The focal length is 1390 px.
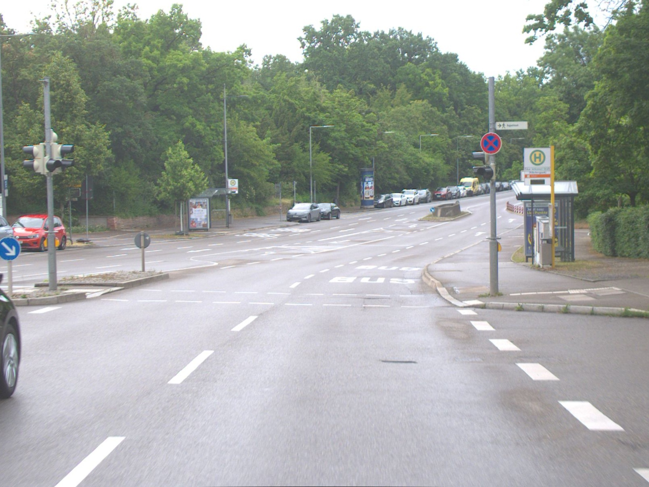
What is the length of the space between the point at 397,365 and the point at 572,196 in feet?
108

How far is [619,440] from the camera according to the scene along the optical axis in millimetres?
9591

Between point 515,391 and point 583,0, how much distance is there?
91.4 ft

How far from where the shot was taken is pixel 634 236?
171ft

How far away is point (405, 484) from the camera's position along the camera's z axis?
26.5 feet

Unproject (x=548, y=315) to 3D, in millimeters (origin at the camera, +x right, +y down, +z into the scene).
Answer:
(3515, 1124, 21844)

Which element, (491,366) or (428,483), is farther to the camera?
(491,366)

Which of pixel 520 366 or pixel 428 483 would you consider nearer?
pixel 428 483

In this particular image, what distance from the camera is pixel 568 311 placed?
2201 centimetres

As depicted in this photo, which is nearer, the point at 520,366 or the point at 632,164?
the point at 520,366

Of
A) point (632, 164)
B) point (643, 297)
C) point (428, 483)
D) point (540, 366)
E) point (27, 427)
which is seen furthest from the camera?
point (632, 164)

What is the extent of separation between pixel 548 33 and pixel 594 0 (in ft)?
5.22

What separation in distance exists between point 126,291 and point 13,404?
17.0 m

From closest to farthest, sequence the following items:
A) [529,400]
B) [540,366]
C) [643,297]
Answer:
1. [529,400]
2. [540,366]
3. [643,297]

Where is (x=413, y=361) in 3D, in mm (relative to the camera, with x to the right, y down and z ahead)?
(968, 1269, 15083)

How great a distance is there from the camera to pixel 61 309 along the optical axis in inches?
913

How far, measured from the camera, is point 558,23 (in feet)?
127

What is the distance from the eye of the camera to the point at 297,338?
17.9 m

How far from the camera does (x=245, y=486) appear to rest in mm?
8000

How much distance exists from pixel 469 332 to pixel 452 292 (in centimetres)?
1048

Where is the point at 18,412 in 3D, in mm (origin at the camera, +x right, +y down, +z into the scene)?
(-2431, 1335, 11045)

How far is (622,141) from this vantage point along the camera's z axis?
42653 mm

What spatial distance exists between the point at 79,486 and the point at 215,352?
7728 millimetres
